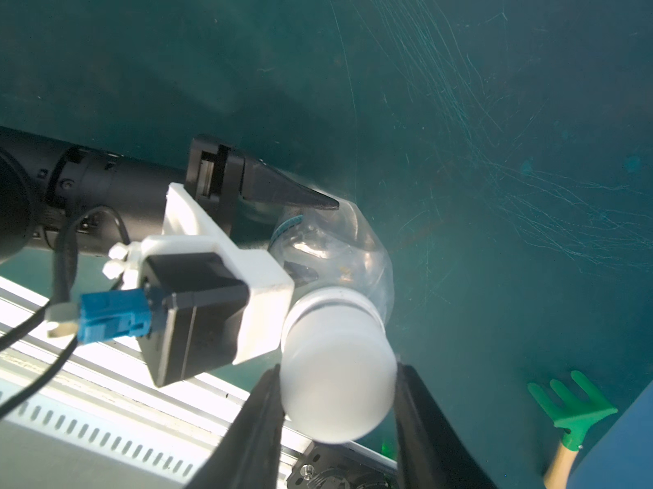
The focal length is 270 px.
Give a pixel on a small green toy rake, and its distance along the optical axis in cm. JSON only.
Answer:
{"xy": [571, 406], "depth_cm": 31.3}

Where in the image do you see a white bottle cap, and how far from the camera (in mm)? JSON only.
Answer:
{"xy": [337, 368], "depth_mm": 89}

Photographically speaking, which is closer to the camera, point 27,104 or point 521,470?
point 27,104

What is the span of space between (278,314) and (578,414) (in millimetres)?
383

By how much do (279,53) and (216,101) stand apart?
6.2 centimetres

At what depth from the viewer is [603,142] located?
0.264 m

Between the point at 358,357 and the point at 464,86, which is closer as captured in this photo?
the point at 358,357

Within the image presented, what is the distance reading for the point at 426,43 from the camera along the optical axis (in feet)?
0.727

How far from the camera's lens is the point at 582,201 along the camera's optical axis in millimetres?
279

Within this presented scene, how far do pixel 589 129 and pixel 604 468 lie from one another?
1.456ft

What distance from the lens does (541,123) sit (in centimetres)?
25.2

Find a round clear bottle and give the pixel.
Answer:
(343,250)

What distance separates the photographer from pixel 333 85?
223 mm

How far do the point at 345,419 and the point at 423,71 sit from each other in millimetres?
247

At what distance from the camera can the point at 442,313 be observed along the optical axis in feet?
0.974

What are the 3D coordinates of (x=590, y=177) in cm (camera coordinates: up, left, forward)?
(6.3, -26.8, 27.3)

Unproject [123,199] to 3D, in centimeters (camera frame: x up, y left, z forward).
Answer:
(2.2, 10.4, 14.0)

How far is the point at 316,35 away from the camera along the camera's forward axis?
0.212 m

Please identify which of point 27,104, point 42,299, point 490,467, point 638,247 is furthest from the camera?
point 490,467

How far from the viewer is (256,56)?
21.1 cm
